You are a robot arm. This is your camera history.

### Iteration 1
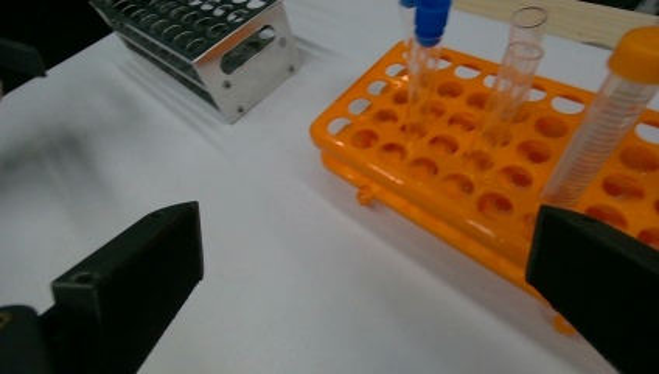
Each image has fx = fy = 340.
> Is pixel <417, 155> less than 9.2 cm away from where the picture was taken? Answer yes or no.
no
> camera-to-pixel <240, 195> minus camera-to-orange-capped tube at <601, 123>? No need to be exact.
Roughly 15 cm farther from the camera.

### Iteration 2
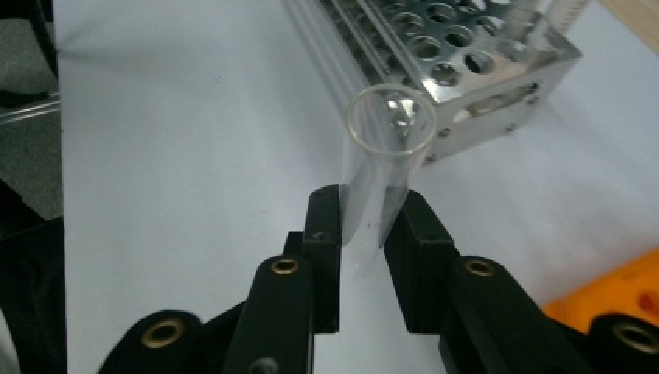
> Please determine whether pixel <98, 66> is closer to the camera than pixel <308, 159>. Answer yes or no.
no
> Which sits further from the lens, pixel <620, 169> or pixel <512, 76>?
I'd go with pixel <620, 169>.
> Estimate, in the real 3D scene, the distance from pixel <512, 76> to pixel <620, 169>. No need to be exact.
Somewhere around 13 cm.
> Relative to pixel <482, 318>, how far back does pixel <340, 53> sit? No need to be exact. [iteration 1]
About 17 cm.
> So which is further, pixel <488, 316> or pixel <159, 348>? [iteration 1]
I think pixel <159, 348>.
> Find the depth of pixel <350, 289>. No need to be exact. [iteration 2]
Approximately 21 cm.
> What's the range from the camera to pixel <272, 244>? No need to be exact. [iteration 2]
23 cm or so.
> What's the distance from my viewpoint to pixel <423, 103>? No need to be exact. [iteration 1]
Depth: 20 cm.
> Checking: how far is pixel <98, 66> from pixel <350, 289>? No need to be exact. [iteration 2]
Close to 29 cm.
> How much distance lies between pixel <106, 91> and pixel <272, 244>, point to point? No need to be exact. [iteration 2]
Straight line: 20 cm.
